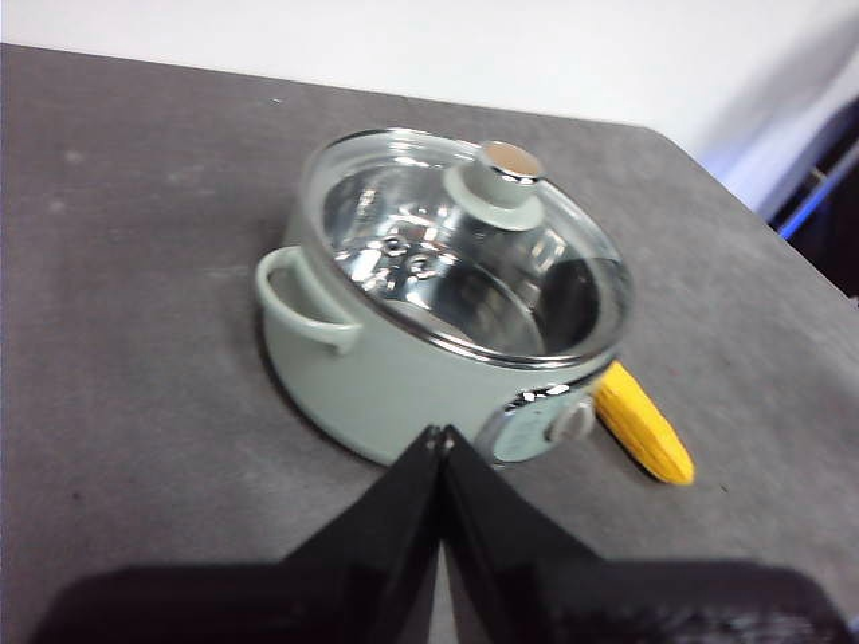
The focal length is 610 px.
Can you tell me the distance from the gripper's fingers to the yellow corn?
40.1 centimeters
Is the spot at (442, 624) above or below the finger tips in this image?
below
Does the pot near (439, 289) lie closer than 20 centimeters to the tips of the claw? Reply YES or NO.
NO
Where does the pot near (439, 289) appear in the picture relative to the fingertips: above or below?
above
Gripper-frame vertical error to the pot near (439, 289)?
8.7 centimeters down
